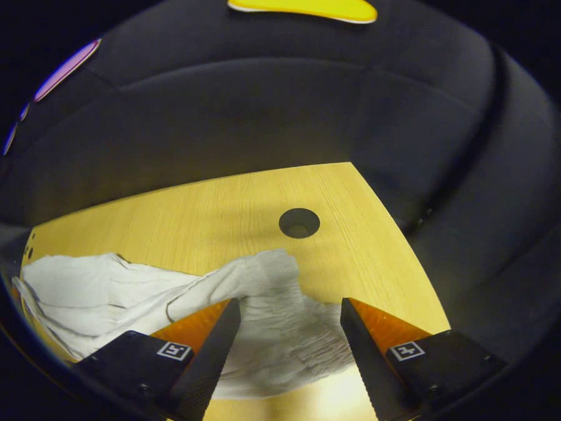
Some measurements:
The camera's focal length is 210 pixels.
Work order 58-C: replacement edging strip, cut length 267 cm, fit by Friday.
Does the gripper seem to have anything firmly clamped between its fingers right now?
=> No, the fingers look open
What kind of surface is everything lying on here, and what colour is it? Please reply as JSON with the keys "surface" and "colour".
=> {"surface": "wooden tabletop", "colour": "light yellowish tan"}
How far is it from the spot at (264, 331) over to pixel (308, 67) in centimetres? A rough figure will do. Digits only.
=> 36
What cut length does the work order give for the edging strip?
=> The work order gives a cut length of 267 cm.
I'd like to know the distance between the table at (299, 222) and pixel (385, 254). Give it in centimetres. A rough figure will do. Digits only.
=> 13
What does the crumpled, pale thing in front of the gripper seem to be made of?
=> It seems to be made of soft, whitish-grey fabric.
